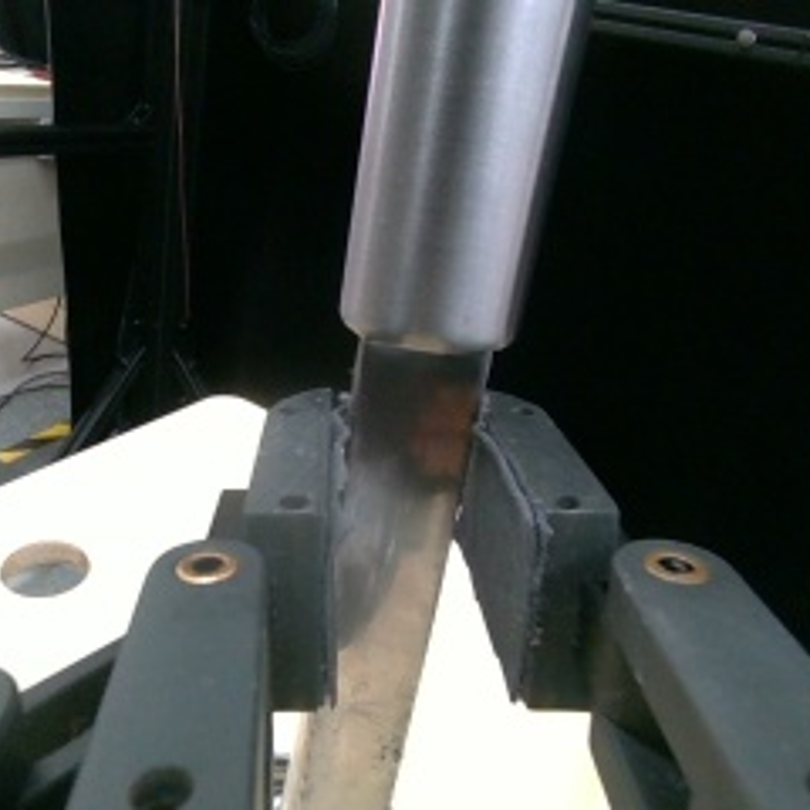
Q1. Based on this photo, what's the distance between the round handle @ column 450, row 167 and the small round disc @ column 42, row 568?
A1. 15.9 in

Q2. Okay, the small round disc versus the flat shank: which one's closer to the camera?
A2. the flat shank

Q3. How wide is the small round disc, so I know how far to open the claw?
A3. 1.9 in

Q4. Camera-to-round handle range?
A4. 3.4 in

